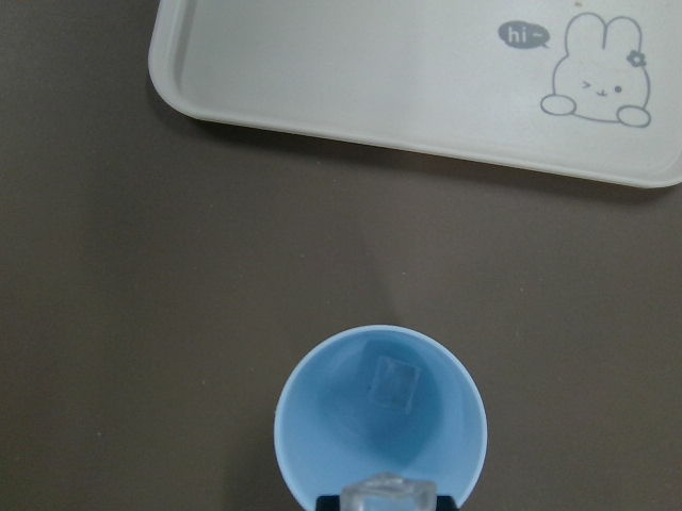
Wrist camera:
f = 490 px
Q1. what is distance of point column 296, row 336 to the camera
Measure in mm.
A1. 265 mm

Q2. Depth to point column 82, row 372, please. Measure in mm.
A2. 267 mm

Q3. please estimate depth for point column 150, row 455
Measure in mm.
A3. 261 mm

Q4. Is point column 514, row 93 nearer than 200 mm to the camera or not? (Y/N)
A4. N

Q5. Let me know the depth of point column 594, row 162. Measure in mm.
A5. 267 mm

